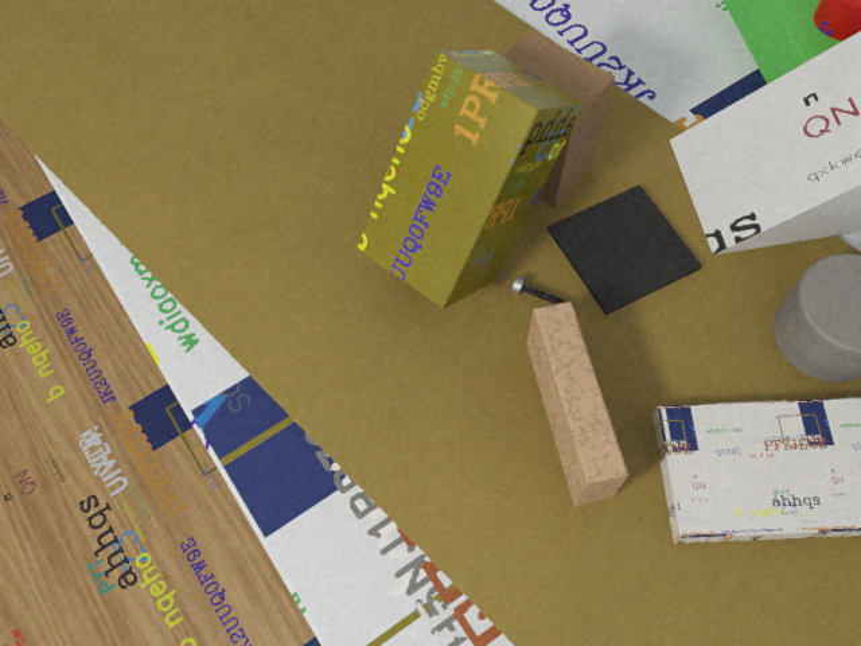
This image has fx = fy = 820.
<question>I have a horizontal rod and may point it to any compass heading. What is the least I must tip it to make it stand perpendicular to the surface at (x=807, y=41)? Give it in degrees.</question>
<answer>90°</answer>
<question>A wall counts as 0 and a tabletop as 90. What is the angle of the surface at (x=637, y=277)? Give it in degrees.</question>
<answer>90°</answer>
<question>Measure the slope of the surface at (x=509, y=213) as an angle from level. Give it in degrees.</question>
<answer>90°</answer>
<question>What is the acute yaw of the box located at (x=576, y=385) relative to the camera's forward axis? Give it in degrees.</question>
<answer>10°</answer>
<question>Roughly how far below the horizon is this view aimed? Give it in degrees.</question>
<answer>64°</answer>
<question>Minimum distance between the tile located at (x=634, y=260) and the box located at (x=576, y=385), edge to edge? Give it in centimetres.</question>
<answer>2.2 cm</answer>
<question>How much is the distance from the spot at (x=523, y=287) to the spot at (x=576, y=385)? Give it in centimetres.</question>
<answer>6.5 cm</answer>
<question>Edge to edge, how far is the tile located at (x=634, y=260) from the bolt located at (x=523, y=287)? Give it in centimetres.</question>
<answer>1.2 cm</answer>
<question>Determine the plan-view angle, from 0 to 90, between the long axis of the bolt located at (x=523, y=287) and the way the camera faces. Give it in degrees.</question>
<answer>62°</answer>
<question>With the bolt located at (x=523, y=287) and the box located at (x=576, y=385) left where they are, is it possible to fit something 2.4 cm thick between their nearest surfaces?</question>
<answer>Nope</answer>
